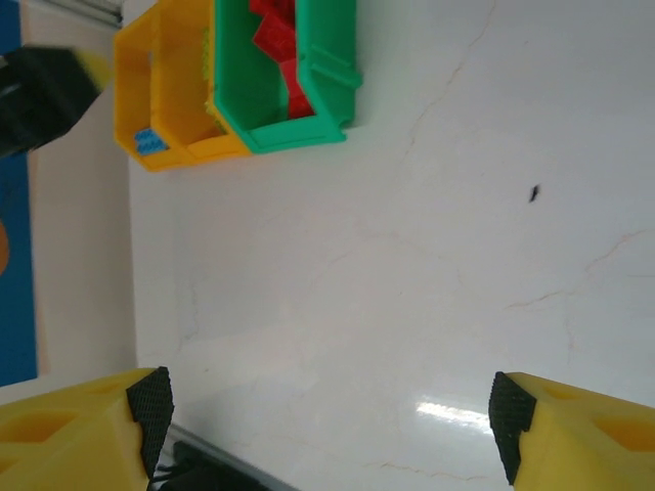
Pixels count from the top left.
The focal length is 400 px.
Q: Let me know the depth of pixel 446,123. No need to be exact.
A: Along the camera's viewing axis, pixel 446,123 is 0.31 m out.
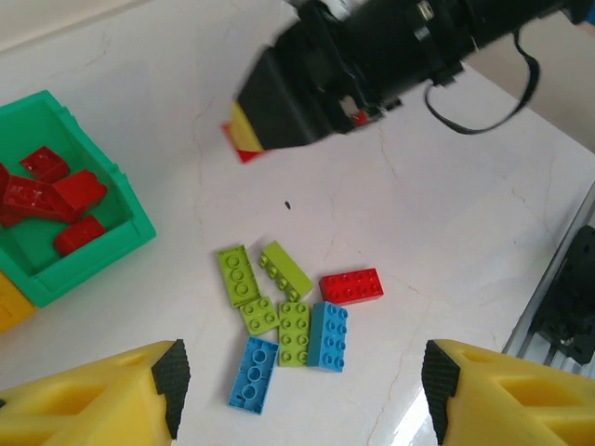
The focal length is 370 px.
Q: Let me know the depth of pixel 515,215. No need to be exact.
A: Along the camera's viewing axis, pixel 515,215 is 0.51 m out.
